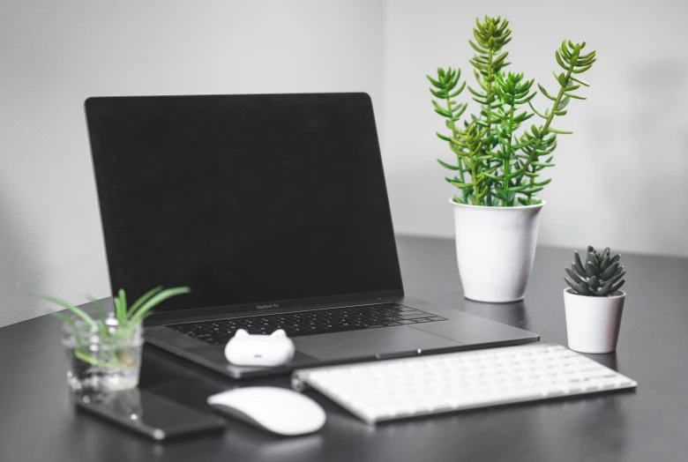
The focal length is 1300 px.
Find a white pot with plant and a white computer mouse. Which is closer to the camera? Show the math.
White pot with plant: at (502, 160), depth ≈ 136.0 cm
White computer mouse: at (272, 409), depth ≈ 92.4 cm
Depths: 92.4 < 136.0
Closer to the camera: white computer mouse
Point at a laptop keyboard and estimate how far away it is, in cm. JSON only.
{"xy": [307, 322], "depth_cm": 116.8}
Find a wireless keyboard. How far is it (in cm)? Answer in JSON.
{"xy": [459, 381], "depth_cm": 100.3}
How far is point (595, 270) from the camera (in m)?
1.132
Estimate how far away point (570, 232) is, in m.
1.763
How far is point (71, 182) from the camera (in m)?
1.349
